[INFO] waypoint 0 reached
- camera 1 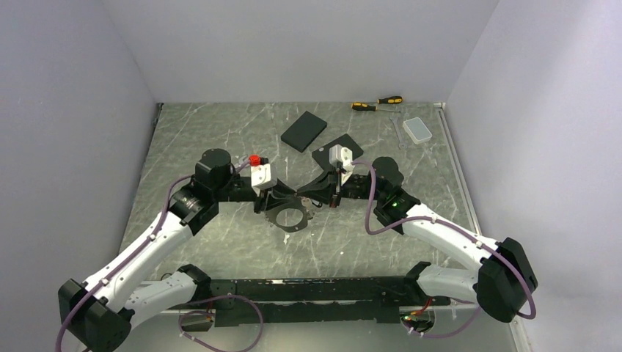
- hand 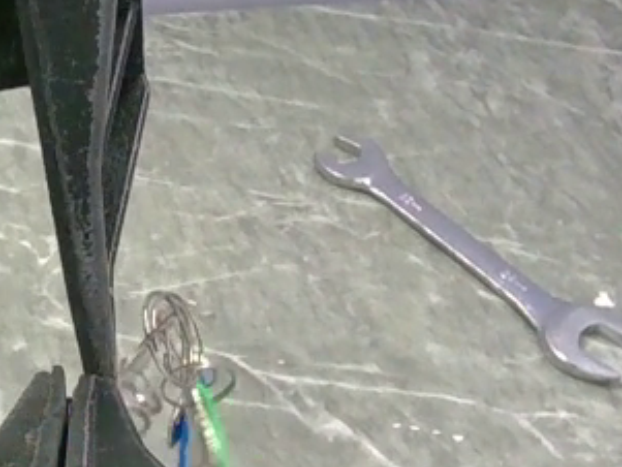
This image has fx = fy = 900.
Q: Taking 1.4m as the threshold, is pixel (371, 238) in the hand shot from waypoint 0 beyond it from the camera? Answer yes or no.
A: No
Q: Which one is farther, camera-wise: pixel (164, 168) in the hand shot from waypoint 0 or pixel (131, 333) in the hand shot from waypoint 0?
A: Out of pixel (164, 168) in the hand shot from waypoint 0 and pixel (131, 333) in the hand shot from waypoint 0, the one further from the camera is pixel (164, 168) in the hand shot from waypoint 0.
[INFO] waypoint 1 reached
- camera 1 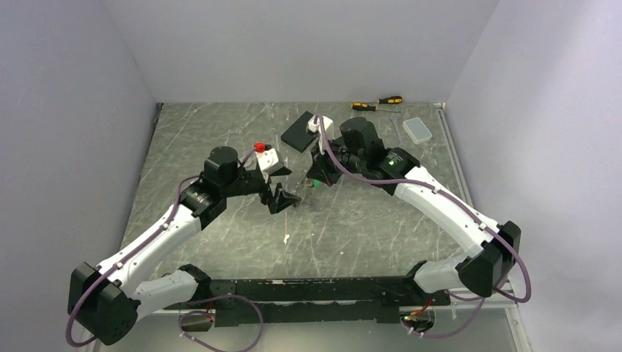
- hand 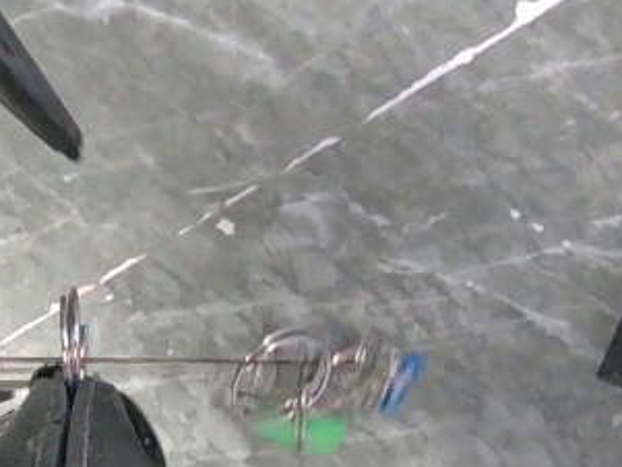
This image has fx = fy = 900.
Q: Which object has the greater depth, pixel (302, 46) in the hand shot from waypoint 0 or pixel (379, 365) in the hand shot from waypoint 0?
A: Of pixel (302, 46) in the hand shot from waypoint 0 and pixel (379, 365) in the hand shot from waypoint 0, the one with the larger depth is pixel (302, 46) in the hand shot from waypoint 0.
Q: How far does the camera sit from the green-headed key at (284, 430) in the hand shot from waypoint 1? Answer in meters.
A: The photo places the green-headed key at (284, 430) in the hand shot from waypoint 1 at a depth of 0.386m.
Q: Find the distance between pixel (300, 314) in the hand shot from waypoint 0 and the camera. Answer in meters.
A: Along the camera's viewing axis, pixel (300, 314) in the hand shot from waypoint 0 is 0.511m out.
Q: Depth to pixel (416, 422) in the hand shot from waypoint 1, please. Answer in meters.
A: The range from the camera to pixel (416, 422) in the hand shot from waypoint 1 is 0.390m.
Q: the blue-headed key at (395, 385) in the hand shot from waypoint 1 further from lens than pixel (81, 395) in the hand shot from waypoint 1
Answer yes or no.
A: Yes
